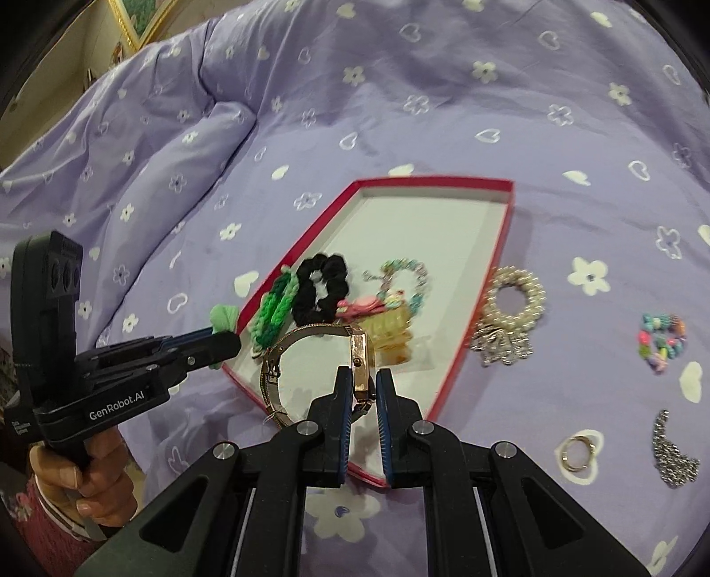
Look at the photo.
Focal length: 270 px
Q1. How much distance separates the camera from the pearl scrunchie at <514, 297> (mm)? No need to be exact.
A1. 193 mm

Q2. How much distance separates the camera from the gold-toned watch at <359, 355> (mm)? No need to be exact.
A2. 118 mm

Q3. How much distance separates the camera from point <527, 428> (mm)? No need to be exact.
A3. 135 mm

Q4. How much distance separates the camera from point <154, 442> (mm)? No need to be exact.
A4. 196 mm

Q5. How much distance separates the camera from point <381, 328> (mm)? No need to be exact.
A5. 183 mm

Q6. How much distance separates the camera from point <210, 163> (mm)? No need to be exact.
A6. 528 mm

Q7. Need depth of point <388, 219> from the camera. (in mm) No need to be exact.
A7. 300 mm

